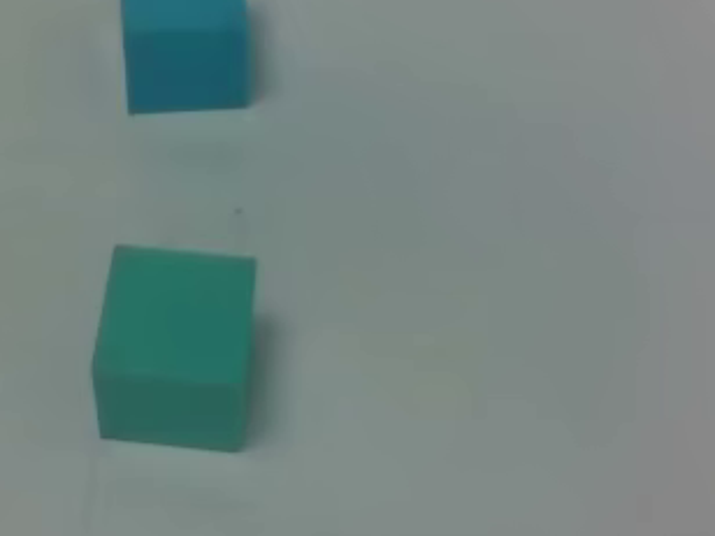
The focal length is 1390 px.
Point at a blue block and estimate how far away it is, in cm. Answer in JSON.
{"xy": [186, 42], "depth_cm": 43.6}
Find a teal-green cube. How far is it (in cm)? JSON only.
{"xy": [172, 360], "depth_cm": 35.9}
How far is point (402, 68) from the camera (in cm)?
47.7
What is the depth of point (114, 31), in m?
0.491
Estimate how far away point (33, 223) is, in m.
0.438
